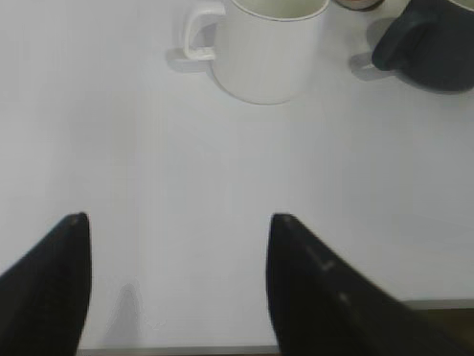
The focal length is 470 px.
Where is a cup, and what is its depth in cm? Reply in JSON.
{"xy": [261, 56], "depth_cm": 37.1}
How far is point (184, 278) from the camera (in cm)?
30.2
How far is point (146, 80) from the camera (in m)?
0.423
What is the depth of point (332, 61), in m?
0.445
